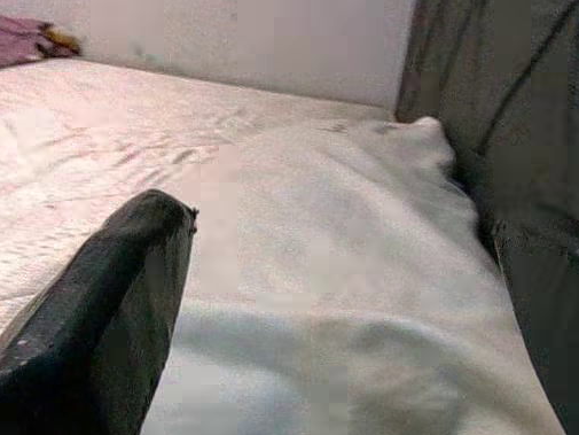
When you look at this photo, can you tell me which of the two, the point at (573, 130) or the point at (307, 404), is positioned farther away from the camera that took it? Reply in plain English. In this photo, of the point at (573, 130) and the point at (307, 404), the more distant one is the point at (573, 130).
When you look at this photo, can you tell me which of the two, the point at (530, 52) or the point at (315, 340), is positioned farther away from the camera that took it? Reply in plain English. In this photo, of the point at (530, 52) and the point at (315, 340), the more distant one is the point at (530, 52).
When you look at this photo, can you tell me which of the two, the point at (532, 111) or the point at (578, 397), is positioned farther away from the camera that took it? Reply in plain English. In this photo, of the point at (532, 111) and the point at (578, 397), the more distant one is the point at (532, 111).
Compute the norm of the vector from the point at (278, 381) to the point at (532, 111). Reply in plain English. From the point at (278, 381) to the point at (532, 111) it is 10.6 inches.
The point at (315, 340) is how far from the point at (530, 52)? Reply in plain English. Straight-line distance, the point at (530, 52) to the point at (315, 340): 11.7 inches.
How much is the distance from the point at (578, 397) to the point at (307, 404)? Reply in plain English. A string stretched from the point at (578, 397) to the point at (307, 404) would measure 5.2 inches.
